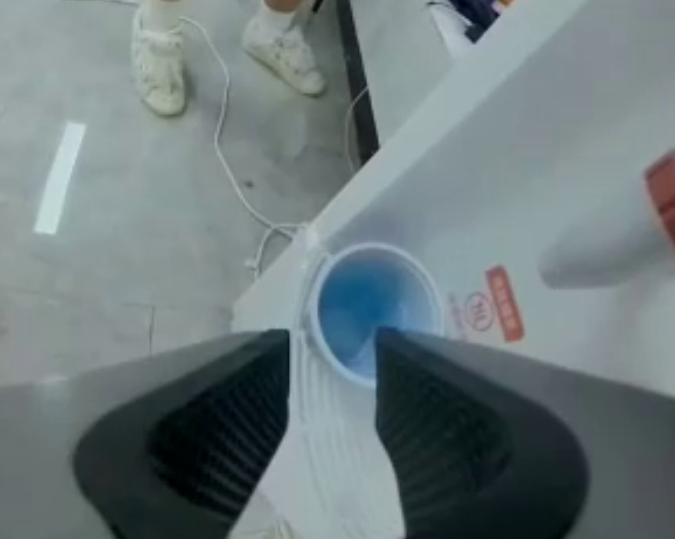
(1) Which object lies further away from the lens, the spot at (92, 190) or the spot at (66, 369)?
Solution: The spot at (92, 190)
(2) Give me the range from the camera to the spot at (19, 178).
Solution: 21.5 inches
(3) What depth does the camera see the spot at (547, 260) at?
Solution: 5.1 inches
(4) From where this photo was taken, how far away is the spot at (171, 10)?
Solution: 22.1 inches
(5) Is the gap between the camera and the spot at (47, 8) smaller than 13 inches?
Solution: No
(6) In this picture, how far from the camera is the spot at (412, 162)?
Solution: 6.5 inches
